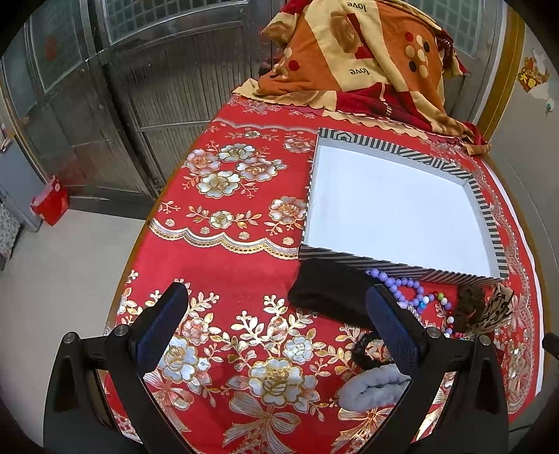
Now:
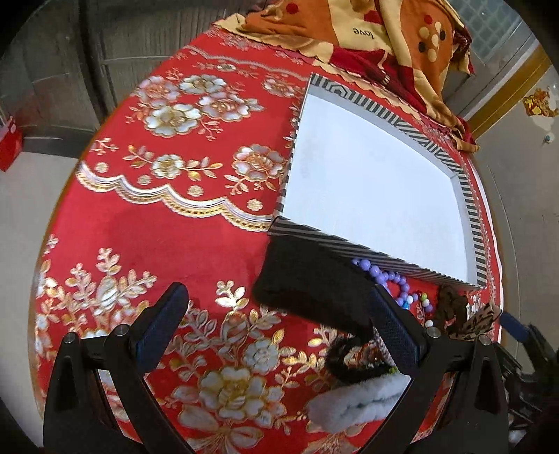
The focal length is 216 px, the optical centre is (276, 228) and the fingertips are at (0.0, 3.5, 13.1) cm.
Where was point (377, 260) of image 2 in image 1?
[385, 267]
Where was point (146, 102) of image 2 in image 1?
[196, 172]
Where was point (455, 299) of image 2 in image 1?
[472, 294]
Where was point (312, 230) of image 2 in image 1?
[326, 250]
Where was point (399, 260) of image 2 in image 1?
[407, 265]
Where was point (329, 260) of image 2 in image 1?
[346, 273]
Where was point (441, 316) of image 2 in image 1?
[462, 312]
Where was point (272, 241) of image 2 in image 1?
[302, 264]
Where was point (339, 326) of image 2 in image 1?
[361, 324]
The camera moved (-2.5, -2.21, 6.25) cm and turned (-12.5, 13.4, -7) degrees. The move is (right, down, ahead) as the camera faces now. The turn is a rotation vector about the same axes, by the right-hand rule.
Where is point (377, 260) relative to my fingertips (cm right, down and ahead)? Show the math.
In image 1: (385, 267)
Lens distortion: significant, but it mostly cancels in the depth
With the camera's turn undone = (385, 267) rotated by (12.5, -13.4, 7) degrees = (324, 227)
Shift in x = 324 - 377 = -53 px
Pixels from centre = 324 - 276 = 48 px
Depth = (focal length * move right - pixels from centre * move ahead) / shift = (216 * (-2.5) - 48 * 6.25) / (-53) = (-540 - 300) / (-53) = -840 / (-53) = 15.8 cm
Right of the camera ~ 8.1 cm
Down from the camera ~ 2.5 cm
Offset = (right, down, depth) - fingertips = (8.1, 2.5, 15.8) - (0.0, 3.5, 13.1) = (8.1, -1.0, 2.7) cm
If I closed now, would that point be between the fingertips? no
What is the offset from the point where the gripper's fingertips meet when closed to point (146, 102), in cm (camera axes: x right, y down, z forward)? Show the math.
In image 1: (196, 172)
Lens distortion: too large to triangulate
Depth ~ 18.3 cm
Right of the camera ~ -14.9 cm
Down from the camera ~ -14.5 cm
Offset = (right, down, depth) - fingertips = (-14.9, -14.5, 18.3) - (0.0, 3.5, 13.1) = (-14.9, -18.0, 5.2) cm
If I closed now, would that point be between the fingertips? no
